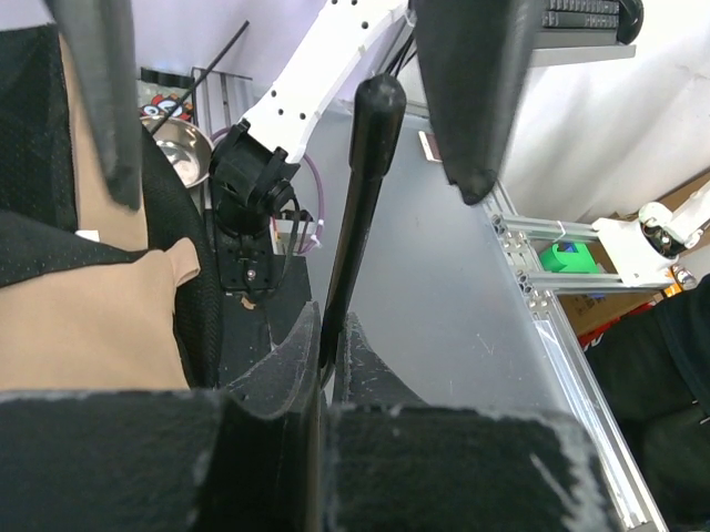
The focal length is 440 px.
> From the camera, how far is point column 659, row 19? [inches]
36.2
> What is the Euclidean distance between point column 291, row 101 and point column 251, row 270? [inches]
8.0
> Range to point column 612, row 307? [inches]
59.9
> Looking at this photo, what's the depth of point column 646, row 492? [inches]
24.3
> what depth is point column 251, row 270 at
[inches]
20.5
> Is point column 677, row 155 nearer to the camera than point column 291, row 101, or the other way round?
point column 291, row 101
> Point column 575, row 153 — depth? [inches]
50.1
